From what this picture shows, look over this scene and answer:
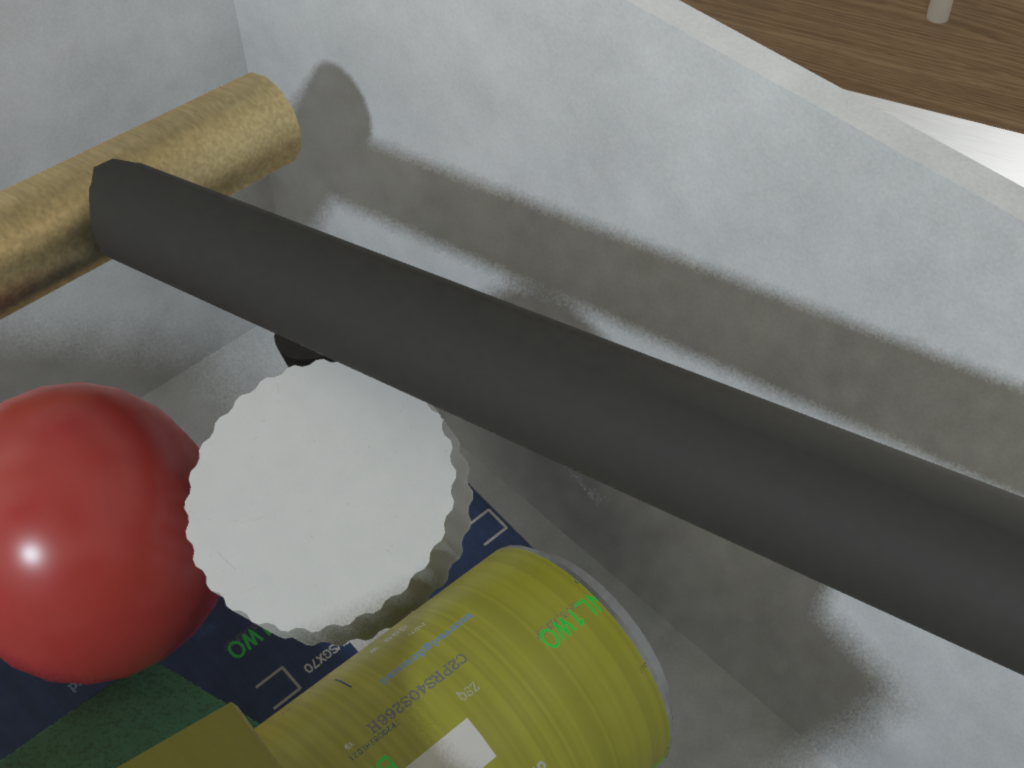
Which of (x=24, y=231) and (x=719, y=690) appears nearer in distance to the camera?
(x=24, y=231)

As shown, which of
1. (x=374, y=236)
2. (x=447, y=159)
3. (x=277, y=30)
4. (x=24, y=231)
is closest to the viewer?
(x=24, y=231)

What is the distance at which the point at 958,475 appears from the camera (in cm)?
20.6

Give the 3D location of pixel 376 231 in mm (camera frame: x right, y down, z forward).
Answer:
(-45, -51, 440)

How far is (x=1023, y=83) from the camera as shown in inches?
64.22

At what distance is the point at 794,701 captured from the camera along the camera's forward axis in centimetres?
39.8

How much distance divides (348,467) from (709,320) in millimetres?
101

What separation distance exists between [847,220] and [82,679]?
0.193m

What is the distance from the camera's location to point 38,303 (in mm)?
441

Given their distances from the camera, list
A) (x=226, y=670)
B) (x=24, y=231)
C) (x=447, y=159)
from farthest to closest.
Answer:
(x=447, y=159) → (x=226, y=670) → (x=24, y=231)

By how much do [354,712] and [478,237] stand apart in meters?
0.190

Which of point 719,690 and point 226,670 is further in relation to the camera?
point 719,690

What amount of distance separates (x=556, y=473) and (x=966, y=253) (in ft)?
0.672

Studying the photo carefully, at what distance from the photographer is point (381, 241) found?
0.441 metres

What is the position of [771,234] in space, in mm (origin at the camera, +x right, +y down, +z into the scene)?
(57, -33, 291)

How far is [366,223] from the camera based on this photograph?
1.452 ft

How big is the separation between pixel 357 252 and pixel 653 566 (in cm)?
18.2

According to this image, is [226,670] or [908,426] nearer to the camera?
[908,426]

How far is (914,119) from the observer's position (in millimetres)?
607

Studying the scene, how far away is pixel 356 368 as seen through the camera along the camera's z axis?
274 mm

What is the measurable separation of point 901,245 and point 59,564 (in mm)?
183

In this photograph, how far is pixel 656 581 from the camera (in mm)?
424

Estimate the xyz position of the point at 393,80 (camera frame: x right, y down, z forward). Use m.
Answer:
(-0.034, -0.087, 0.378)
